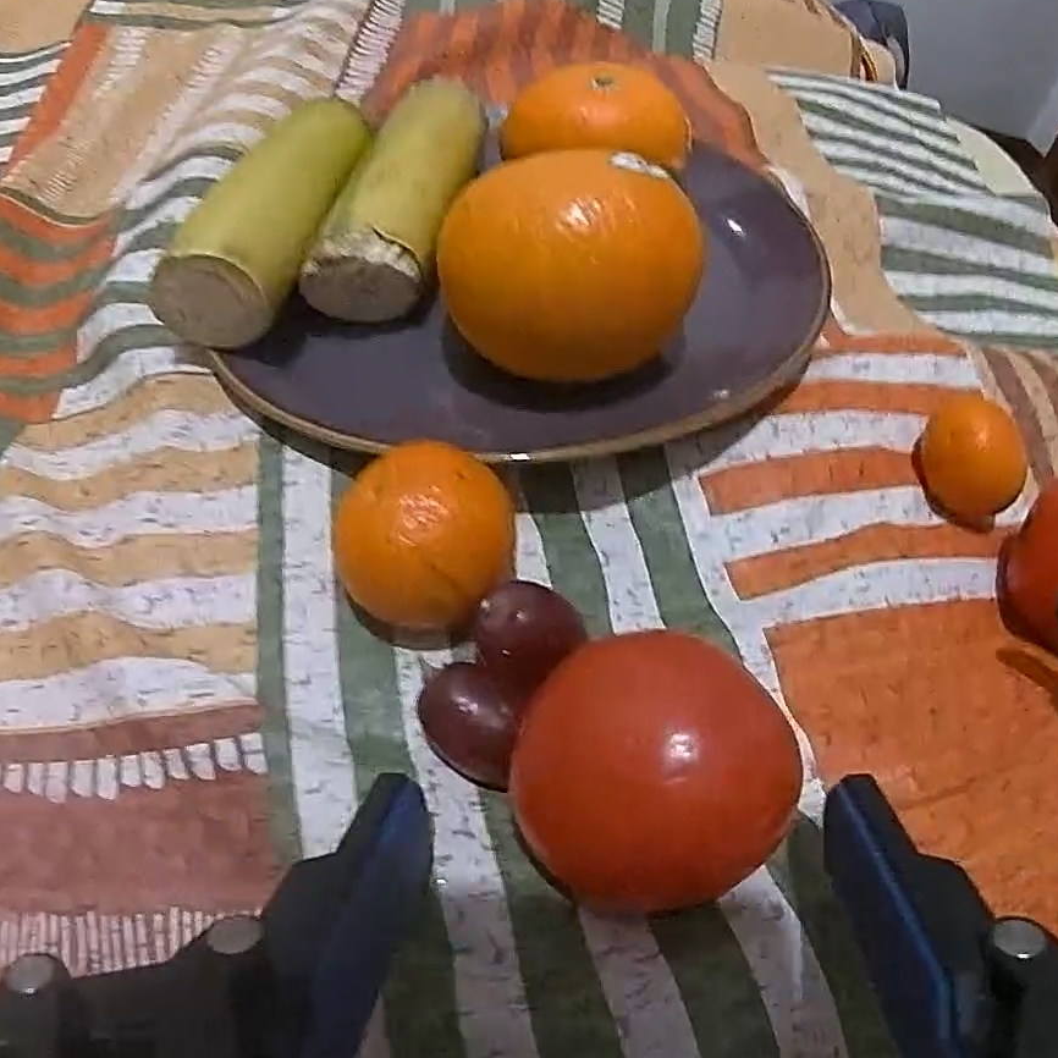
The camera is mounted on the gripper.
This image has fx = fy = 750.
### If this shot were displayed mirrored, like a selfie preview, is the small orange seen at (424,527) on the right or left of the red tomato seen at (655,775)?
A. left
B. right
B

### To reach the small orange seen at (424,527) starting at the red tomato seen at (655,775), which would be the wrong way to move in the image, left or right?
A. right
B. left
A

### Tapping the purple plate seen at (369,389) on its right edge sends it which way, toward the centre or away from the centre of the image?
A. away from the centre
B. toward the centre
A

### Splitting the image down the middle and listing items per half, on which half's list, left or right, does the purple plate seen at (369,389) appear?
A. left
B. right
A

